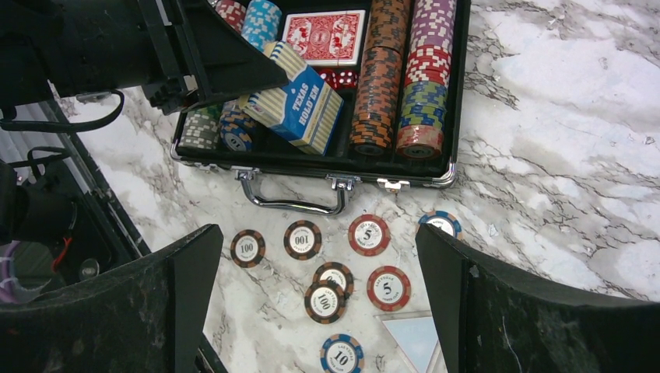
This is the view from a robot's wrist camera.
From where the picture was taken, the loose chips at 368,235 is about 32.1 cm away.
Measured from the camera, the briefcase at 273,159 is 32.9 cm away.
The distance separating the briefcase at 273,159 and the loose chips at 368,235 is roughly 11.7 cm.
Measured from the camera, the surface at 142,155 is 42.7 cm away.
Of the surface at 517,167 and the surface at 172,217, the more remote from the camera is the surface at 172,217.
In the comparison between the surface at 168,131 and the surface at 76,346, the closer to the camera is the surface at 76,346.
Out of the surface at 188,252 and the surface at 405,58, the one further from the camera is the surface at 405,58.
